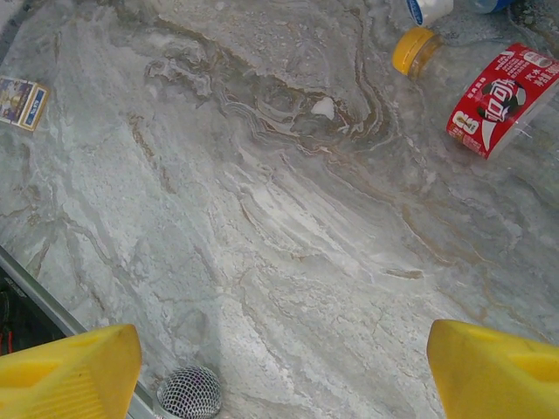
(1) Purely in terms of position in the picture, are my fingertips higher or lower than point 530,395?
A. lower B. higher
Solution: B
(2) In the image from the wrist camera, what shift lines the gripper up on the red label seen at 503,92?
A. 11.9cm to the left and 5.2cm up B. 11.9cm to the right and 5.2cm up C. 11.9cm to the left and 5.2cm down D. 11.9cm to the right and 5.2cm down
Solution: B
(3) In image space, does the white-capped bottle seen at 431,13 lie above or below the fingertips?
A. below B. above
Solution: B
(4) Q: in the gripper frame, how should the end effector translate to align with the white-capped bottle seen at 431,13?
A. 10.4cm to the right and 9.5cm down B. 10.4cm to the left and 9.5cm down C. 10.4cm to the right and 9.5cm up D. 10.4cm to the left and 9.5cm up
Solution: C
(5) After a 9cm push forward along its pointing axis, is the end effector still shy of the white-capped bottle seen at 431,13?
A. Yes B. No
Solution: A
